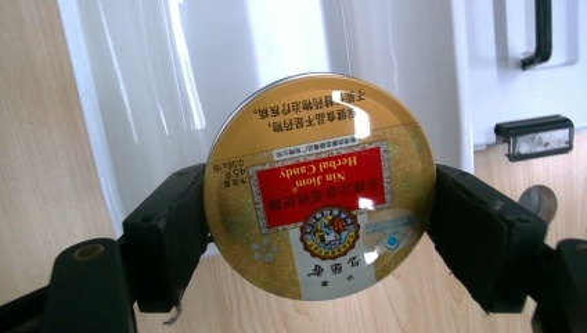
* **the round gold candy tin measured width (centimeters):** 6.7
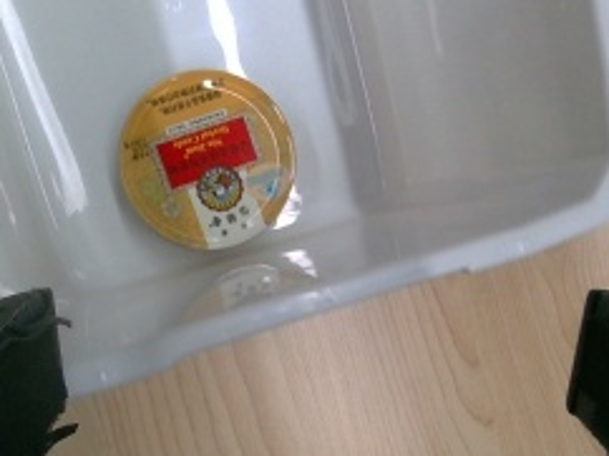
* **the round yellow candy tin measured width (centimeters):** 6.7
